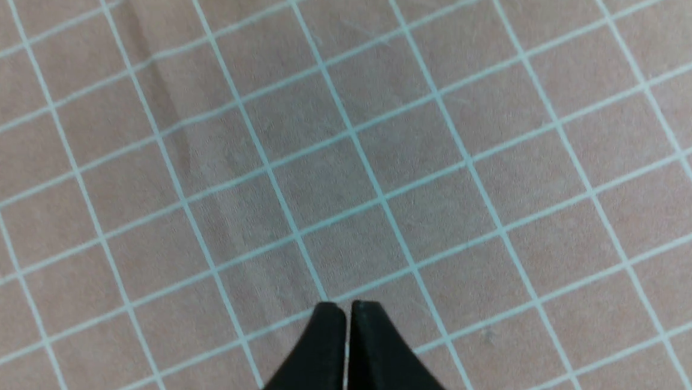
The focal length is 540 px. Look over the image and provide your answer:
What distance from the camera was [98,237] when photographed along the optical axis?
0.278 metres

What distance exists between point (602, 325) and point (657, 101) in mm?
114

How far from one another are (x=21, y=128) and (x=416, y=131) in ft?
0.683

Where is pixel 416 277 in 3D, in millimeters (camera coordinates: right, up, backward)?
(35, -41, -270)

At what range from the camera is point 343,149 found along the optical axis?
0.913ft

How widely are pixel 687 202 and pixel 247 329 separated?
22.5 centimetres

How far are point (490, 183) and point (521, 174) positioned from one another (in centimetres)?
1.6

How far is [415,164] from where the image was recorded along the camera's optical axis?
0.276 m

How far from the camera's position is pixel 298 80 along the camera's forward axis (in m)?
0.283

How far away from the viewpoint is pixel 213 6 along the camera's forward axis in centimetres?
28.9

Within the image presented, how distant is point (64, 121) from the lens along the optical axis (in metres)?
0.286

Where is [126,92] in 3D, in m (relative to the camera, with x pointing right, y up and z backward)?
(-0.116, 0.054, -0.286)

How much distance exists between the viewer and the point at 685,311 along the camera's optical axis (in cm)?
26.4

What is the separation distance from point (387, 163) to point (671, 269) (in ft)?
0.481

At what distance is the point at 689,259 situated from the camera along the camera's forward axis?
266 mm

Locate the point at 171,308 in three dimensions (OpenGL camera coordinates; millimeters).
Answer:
(-89, -58, -273)

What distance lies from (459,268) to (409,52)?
4.45 inches

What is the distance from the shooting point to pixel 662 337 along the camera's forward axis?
0.865 feet
